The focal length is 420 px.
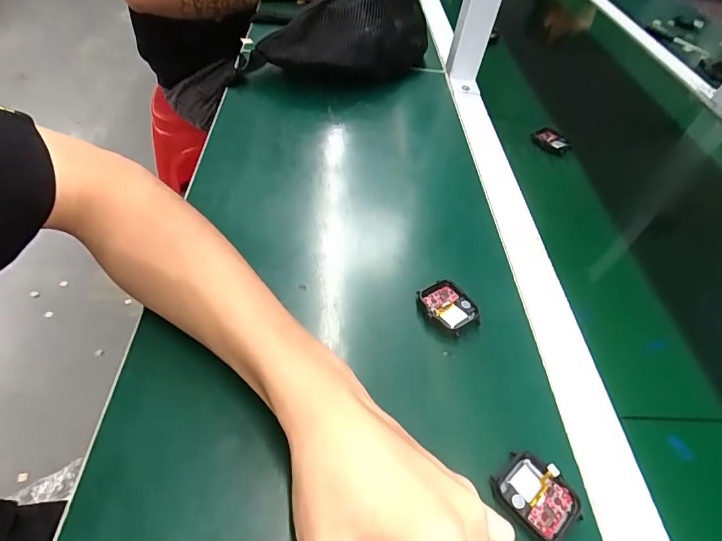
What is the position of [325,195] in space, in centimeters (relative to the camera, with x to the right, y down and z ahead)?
(-3.5, -7.6, 42.6)

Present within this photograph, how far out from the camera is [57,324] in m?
1.129

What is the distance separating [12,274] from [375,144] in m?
1.266

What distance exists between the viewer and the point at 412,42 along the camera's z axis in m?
0.604

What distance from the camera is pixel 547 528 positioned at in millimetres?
238

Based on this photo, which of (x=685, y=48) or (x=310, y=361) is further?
(x=685, y=48)

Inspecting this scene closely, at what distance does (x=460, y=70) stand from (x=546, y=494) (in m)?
0.529

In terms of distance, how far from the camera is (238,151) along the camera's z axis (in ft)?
1.495

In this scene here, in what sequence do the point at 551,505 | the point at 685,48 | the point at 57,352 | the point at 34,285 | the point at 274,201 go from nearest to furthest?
the point at 551,505 → the point at 274,201 → the point at 685,48 → the point at 57,352 → the point at 34,285

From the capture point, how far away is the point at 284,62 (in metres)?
0.547

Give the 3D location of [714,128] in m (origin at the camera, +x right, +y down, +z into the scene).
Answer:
(0.569, -0.229, 0.680)

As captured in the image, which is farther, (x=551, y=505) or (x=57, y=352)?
(x=57, y=352)

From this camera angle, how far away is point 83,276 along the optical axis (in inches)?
54.23

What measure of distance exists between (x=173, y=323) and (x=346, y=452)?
0.522ft

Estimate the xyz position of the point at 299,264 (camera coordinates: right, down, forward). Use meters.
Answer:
(-0.054, -0.005, 0.369)

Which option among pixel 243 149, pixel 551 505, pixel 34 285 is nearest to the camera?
pixel 551 505

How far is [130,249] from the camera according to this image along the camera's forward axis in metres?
0.287

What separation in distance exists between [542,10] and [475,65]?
1.385 meters

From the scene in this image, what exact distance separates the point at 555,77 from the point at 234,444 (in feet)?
4.284

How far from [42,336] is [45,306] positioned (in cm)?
9.9

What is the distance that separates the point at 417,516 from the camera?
0.581ft

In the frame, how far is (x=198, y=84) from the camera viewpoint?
935mm
